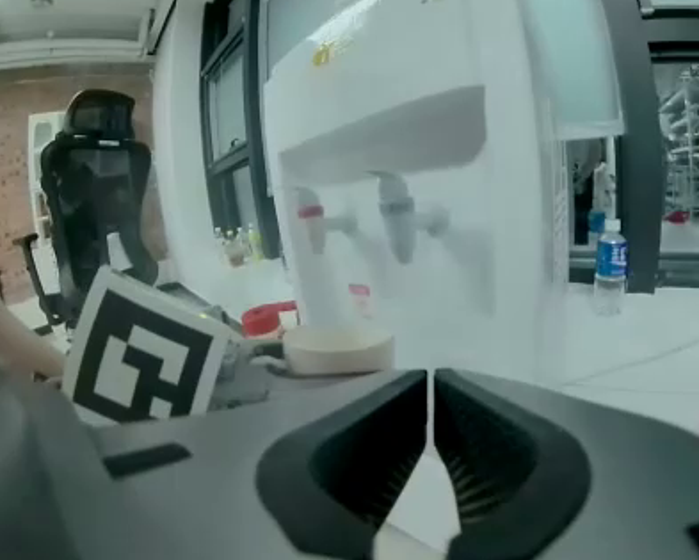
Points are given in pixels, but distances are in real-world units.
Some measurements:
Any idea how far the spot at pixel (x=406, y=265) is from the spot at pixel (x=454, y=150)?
About 11.0 centimetres.
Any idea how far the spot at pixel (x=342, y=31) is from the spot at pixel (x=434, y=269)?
About 21.4 centimetres.
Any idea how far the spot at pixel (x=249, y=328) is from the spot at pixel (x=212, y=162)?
About 209.4 centimetres.
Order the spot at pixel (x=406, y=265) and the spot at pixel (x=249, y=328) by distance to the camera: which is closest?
The spot at pixel (x=406, y=265).
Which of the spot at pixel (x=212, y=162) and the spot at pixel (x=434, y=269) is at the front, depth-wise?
The spot at pixel (x=434, y=269).
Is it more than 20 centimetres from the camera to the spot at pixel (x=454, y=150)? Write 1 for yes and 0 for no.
0
